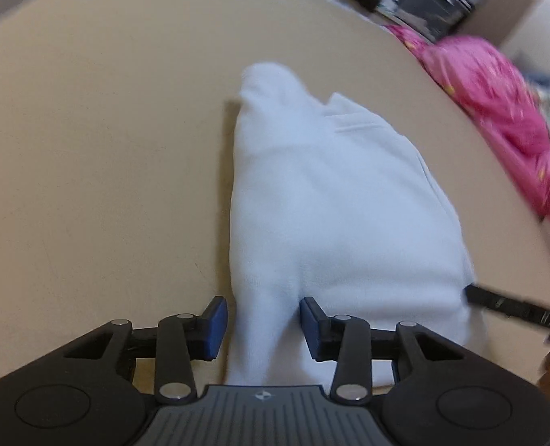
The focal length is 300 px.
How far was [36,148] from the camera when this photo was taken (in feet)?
0.627

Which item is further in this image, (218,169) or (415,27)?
(415,27)

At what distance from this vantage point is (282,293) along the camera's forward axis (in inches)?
6.53

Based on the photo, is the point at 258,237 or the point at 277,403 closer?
the point at 277,403

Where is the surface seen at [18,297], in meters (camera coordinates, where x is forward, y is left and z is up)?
(0.134, 0.161, -0.046)

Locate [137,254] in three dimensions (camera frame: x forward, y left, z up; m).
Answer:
(0.189, 0.093, -0.021)

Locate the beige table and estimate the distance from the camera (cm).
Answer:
(92, 164), 20.8 cm

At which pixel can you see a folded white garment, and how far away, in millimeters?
(337,212), 209 millimeters

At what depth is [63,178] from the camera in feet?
0.625

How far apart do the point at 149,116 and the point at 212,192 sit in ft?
0.350

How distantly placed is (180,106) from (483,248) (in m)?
0.488

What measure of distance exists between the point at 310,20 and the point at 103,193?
0.773 m

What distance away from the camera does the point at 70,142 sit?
0.208 m

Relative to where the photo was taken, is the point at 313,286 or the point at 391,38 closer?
the point at 313,286

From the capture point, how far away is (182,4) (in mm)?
460

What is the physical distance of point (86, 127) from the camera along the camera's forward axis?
22.4 cm

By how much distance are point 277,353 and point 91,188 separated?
17.7 cm

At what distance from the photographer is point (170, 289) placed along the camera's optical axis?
186 mm

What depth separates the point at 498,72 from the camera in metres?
0.941
